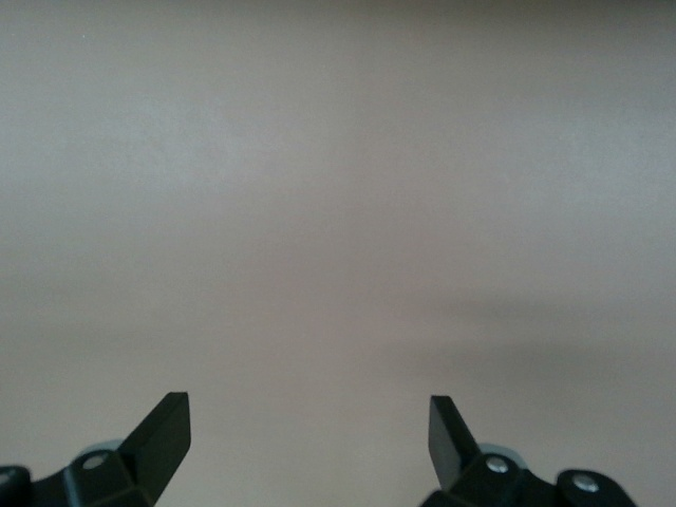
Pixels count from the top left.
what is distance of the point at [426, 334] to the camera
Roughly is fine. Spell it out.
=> fifty-nine centimetres
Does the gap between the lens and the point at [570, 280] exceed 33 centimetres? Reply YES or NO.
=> YES
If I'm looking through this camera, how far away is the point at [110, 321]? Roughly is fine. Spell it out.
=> sixty centimetres
